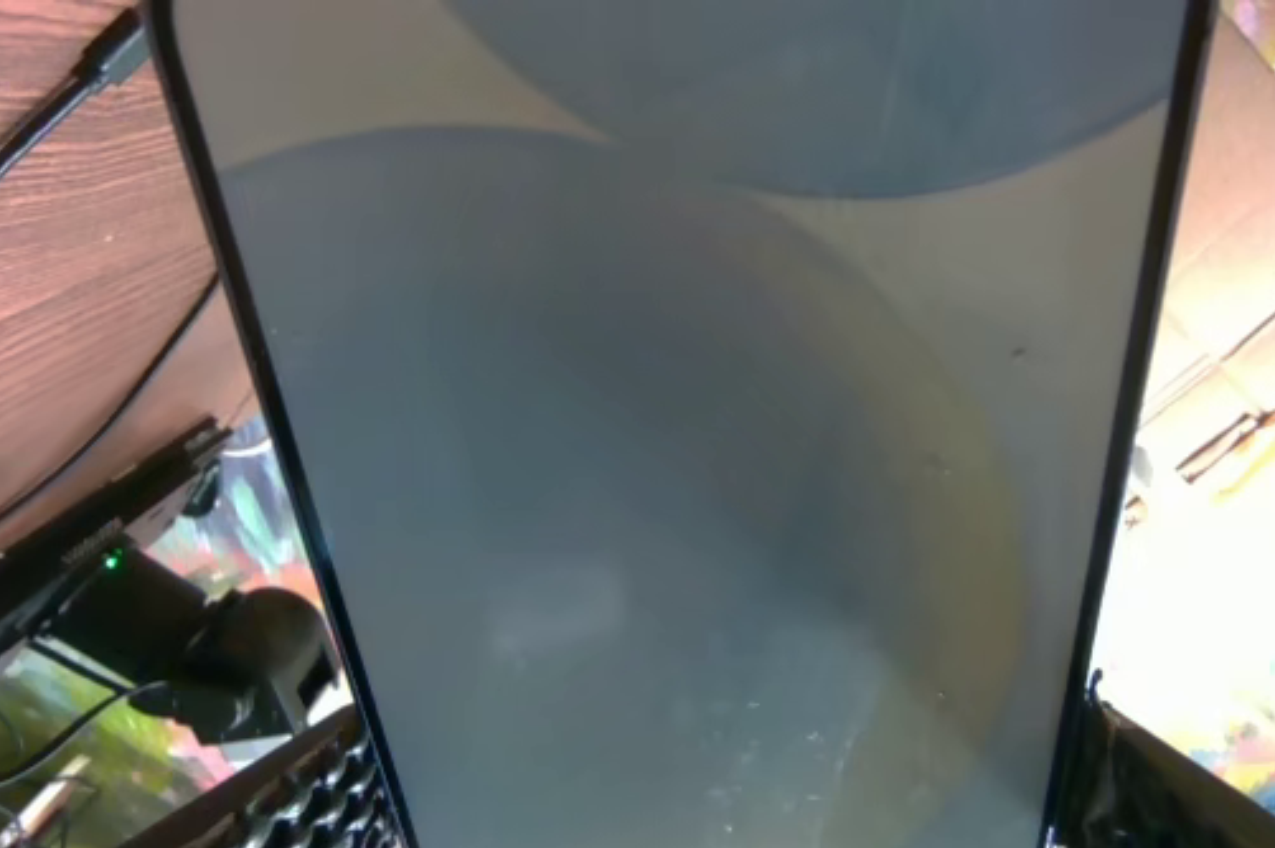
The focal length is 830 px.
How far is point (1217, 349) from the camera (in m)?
0.950
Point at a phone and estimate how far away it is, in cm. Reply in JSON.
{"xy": [692, 267], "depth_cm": 6.5}
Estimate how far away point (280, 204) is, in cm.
6.2
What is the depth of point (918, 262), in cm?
6.4
